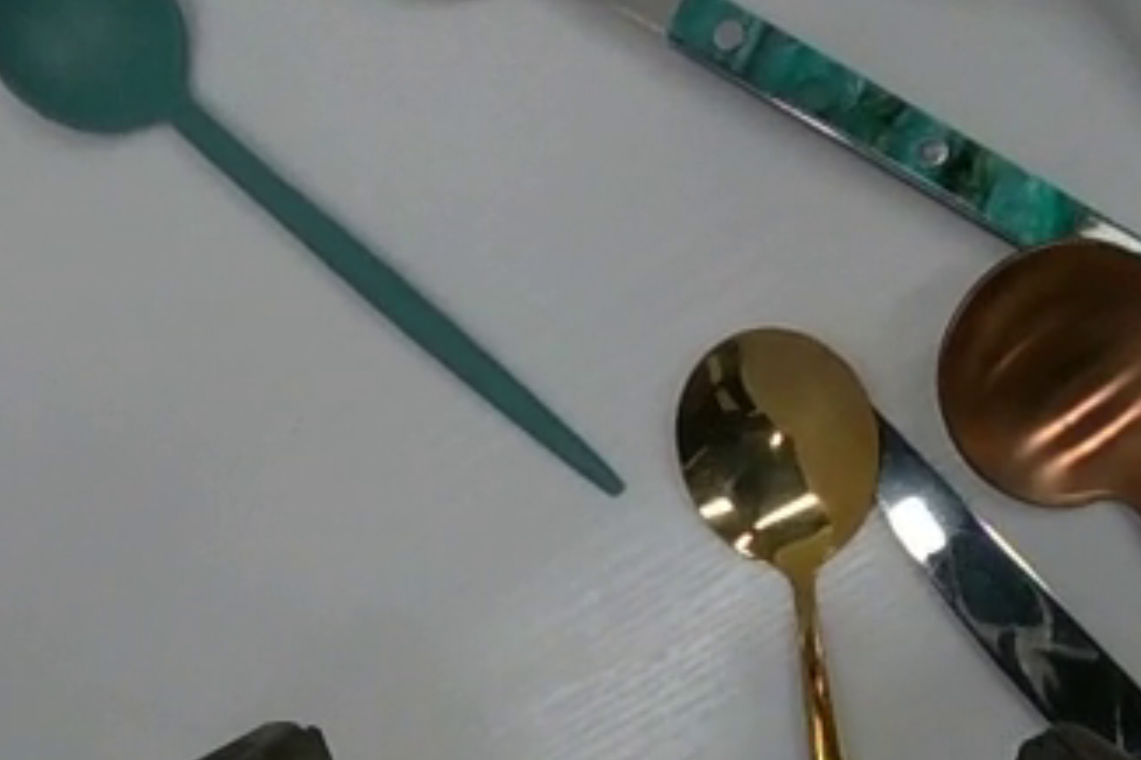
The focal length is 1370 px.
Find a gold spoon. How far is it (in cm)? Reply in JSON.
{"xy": [1072, 355], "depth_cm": 24.5}
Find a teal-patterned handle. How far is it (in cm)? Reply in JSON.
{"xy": [715, 26], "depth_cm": 26.7}
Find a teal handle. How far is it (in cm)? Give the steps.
Pixel: (316, 232)
Opposite edges: (182, 109), (615, 493)
Span in pixels = √((615 - 182)² + (493 - 109)²) = 579 px
Real span ≈ 12.8 cm
Depth = focal length × real span / span in pixels = 1370 × 12.8 / 579 = 30.3 cm
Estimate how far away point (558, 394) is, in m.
0.285
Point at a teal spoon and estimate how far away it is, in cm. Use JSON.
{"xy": [85, 33], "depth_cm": 29.0}
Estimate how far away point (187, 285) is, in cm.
30.0
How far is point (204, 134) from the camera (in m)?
0.295
